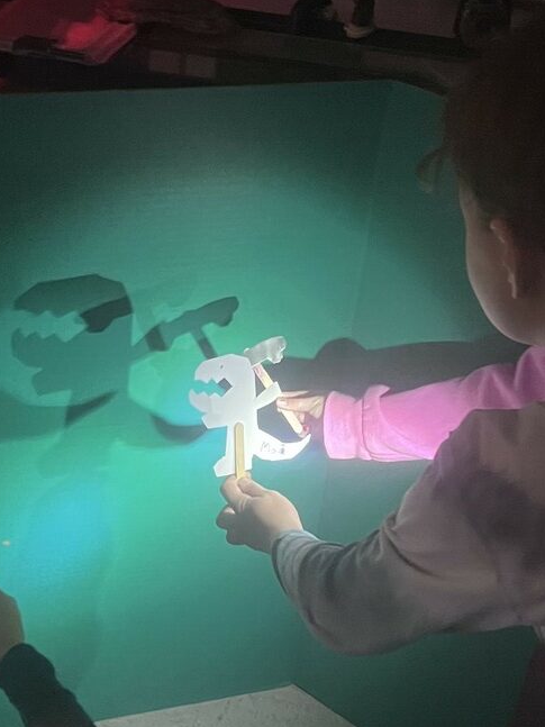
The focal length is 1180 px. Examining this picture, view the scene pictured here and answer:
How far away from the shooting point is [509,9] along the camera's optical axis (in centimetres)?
146

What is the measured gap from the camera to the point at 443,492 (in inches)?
31.0

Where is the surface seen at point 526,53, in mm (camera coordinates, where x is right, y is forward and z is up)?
(160, 784, 195)

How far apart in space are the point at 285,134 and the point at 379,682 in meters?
0.69

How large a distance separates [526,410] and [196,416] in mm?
495

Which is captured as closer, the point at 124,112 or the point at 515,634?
the point at 124,112

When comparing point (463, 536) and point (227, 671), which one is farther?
point (227, 671)

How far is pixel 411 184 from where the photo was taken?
44.6 inches

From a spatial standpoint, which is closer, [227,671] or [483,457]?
[483,457]

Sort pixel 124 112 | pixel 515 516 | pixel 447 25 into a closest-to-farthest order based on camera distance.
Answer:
1. pixel 515 516
2. pixel 124 112
3. pixel 447 25

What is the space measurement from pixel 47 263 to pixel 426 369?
389 mm

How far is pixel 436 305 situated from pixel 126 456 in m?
0.34

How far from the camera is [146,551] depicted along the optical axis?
1289 mm

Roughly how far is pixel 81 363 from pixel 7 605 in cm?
24

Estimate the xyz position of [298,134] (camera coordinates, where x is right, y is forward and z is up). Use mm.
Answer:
(22, 1095, 206)

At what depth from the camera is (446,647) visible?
4.37 ft

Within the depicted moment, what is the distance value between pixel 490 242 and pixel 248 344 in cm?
40

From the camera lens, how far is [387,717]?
56.6 inches

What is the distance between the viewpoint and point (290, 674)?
4.96 feet

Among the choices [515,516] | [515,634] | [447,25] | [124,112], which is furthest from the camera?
[447,25]

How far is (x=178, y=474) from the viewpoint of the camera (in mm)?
1236

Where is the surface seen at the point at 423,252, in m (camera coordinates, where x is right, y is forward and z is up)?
(0.14, 1.16, 0.10)

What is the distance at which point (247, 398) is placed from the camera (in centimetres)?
117
